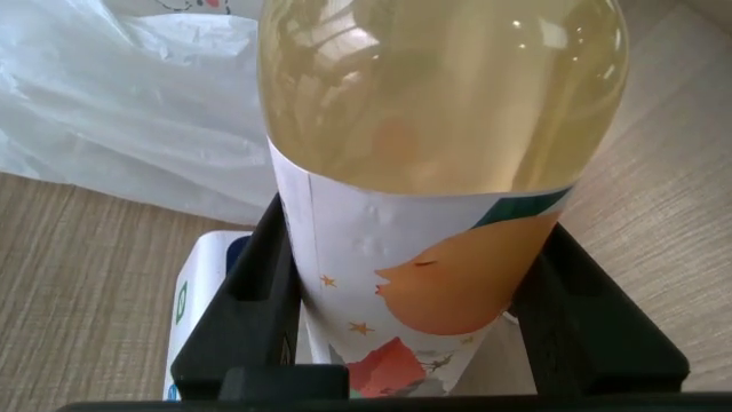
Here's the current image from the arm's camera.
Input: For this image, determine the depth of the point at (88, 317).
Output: Its depth is about 167mm.
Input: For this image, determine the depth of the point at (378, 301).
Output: Its depth is about 83mm.
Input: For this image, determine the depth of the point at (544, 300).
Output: Its depth is about 83mm.
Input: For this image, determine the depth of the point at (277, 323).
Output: Its depth is about 74mm.
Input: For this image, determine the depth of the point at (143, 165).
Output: Its depth is about 201mm.
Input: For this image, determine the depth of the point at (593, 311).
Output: Its depth is about 73mm.
